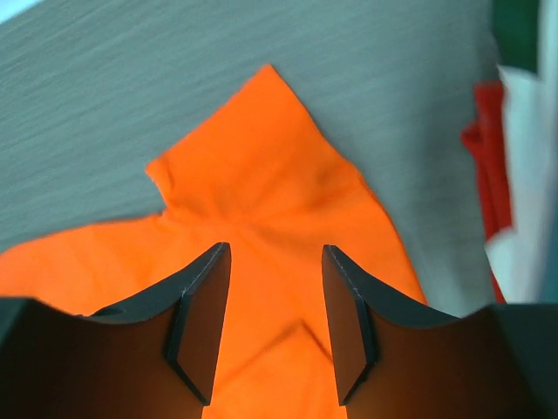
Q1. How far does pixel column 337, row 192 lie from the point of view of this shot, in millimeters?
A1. 266

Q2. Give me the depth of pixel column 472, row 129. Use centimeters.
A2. 24

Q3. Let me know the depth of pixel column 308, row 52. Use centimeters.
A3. 28

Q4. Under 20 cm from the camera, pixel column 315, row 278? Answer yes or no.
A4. no

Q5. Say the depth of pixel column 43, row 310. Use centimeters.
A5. 4

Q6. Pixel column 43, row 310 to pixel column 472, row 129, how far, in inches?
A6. 11

